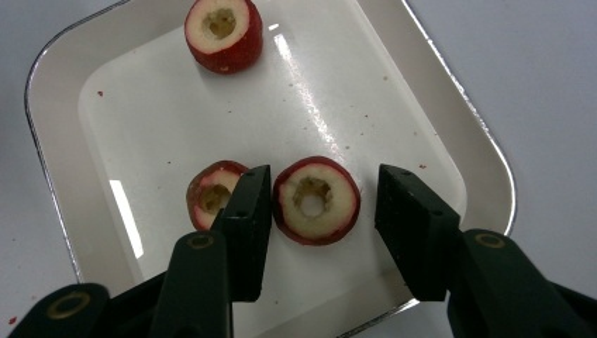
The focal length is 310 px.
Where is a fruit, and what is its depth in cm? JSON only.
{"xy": [316, 196], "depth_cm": 10.6}
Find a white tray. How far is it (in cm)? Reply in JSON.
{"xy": [349, 95], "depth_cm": 12.6}
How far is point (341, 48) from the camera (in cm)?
13.1
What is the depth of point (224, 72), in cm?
12.6
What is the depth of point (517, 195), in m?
0.118
